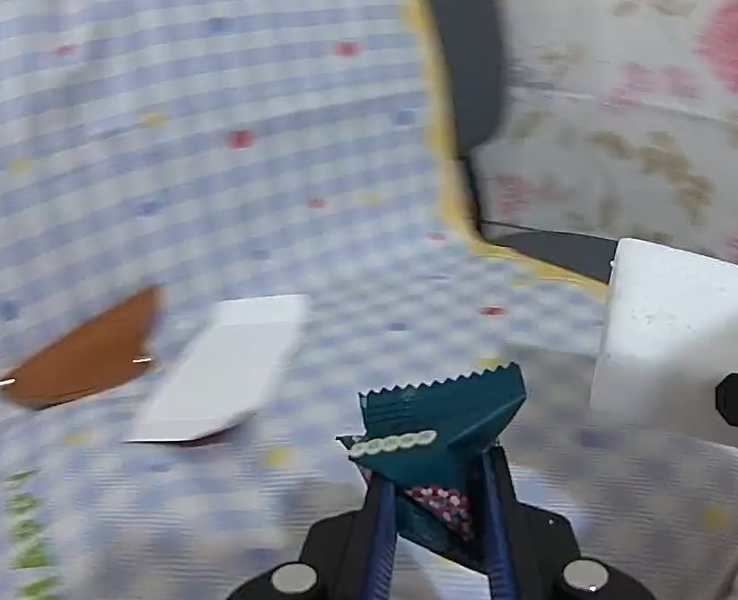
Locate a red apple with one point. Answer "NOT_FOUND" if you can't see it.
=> NOT_FOUND
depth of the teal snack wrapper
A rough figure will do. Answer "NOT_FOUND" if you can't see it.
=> The depth is 0.11 metres.
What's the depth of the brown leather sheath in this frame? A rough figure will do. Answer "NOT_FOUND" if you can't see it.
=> Its depth is about 0.36 metres.
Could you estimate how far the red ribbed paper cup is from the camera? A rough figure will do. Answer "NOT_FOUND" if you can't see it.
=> NOT_FOUND
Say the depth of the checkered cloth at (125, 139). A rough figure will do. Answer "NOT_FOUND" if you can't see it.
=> I'd say 0.37 metres.
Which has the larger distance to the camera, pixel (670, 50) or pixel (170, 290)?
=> Pixel (670, 50) sits farther back.
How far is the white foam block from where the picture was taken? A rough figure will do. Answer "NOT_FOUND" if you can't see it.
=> The depth is 0.17 metres.
